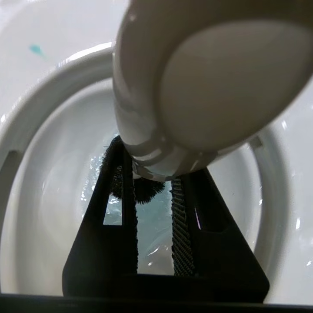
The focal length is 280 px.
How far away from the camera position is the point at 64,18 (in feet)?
0.862

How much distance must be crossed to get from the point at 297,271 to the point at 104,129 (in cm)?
26.6

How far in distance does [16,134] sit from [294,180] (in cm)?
27.0

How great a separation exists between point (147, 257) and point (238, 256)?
324 mm

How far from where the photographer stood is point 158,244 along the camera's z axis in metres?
0.391

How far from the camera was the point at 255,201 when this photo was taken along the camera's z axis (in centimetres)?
32.1

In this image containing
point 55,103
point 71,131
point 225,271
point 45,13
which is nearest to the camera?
point 225,271

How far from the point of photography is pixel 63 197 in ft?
1.219

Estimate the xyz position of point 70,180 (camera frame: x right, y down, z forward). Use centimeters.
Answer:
(-11.7, 3.3, 37.6)

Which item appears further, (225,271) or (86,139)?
(86,139)

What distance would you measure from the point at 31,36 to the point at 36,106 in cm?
6.7

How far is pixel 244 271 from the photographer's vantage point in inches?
2.97

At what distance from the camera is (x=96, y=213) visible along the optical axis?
87mm

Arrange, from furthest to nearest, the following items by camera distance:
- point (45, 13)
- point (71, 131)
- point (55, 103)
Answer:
1. point (71, 131)
2. point (55, 103)
3. point (45, 13)

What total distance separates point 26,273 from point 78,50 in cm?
25.9

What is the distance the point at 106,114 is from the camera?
361 millimetres

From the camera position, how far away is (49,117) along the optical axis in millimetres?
312

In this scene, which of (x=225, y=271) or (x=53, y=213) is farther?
(x=53, y=213)

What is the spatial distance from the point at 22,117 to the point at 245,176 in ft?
0.815

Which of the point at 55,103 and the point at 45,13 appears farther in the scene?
the point at 55,103

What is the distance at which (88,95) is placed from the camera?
0.323 meters

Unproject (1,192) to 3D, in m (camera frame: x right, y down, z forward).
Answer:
(-0.164, 0.038, 0.283)

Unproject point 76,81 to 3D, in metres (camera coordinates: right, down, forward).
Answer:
(-0.085, -0.081, 0.293)
